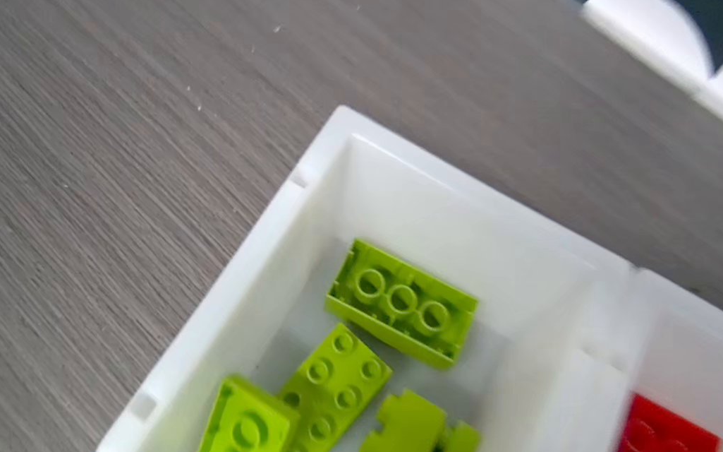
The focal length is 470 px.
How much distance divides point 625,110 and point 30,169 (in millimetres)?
347

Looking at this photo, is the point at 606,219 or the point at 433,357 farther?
the point at 606,219

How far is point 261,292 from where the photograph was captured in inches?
6.58

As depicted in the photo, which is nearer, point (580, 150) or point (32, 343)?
point (32, 343)

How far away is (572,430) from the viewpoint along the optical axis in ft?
0.466

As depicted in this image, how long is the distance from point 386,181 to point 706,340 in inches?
4.81

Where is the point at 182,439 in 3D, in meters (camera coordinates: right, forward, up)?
(-0.064, 0.155, -0.071)

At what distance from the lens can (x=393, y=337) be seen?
0.699 feet

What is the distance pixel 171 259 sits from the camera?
9.29 inches

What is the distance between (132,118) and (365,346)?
0.181 meters

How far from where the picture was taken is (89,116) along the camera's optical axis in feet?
0.881

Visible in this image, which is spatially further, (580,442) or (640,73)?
(640,73)

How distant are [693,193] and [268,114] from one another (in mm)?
251

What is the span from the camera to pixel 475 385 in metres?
0.224

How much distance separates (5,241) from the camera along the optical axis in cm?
23.0

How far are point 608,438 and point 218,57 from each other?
10.73 inches

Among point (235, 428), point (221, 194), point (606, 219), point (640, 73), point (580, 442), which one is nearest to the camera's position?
point (580, 442)

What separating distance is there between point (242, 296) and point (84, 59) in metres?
0.216

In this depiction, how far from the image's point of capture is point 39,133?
10.24 inches

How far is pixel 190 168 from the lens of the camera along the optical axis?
261 millimetres

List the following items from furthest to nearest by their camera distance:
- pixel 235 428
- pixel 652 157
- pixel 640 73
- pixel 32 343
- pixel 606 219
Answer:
pixel 640 73 > pixel 652 157 > pixel 606 219 > pixel 32 343 > pixel 235 428

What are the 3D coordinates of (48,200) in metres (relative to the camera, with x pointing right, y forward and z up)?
(-0.165, 0.242, 0.012)

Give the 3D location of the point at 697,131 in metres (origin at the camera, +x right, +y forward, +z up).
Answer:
(0.203, 0.316, 0.051)
